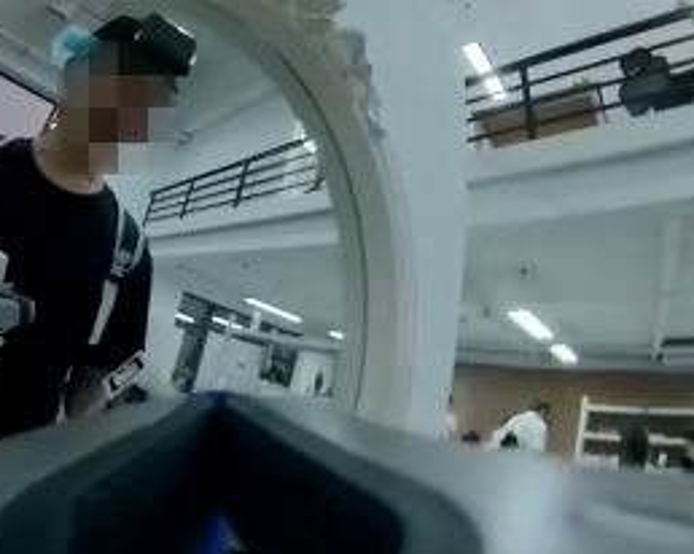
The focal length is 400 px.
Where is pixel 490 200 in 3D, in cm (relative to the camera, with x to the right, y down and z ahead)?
(96.8, -47.9, 277.2)

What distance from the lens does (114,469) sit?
0.067 m

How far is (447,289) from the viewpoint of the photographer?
636 millimetres

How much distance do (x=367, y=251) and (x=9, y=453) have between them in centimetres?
37.3

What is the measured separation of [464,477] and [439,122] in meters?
0.665

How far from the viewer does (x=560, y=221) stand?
274.7cm

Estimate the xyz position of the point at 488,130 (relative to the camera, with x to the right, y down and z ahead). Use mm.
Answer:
(1148, -1092, 3156)

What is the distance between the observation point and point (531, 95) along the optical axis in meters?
2.999

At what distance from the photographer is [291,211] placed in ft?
11.521

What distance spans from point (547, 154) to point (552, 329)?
11.327 feet

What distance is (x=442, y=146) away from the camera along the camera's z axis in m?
0.661

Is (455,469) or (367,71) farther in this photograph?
(367,71)

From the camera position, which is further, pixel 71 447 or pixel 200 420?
pixel 200 420

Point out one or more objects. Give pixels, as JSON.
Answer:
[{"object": "mirror", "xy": [36, 286]}]

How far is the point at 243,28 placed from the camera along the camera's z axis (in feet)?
0.987

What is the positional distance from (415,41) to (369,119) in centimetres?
34.9

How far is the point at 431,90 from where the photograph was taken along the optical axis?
0.652 m

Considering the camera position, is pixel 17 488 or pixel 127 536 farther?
pixel 127 536
